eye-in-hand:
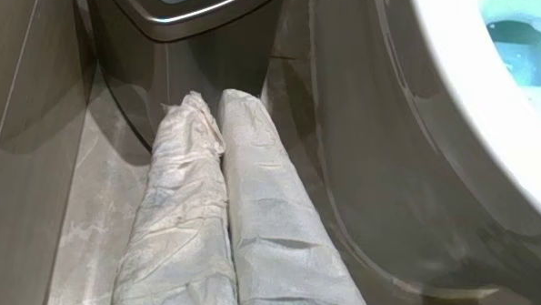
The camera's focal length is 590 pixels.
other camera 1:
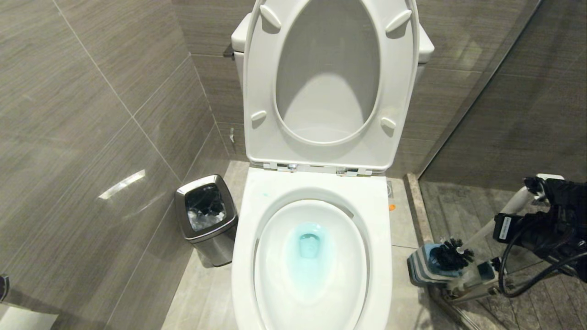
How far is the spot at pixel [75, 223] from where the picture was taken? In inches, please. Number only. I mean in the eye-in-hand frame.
29.2
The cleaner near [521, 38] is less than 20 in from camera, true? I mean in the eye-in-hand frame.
no
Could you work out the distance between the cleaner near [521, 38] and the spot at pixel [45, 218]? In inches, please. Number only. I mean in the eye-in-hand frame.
22.1
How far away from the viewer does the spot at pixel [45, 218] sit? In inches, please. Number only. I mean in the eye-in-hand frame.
25.8
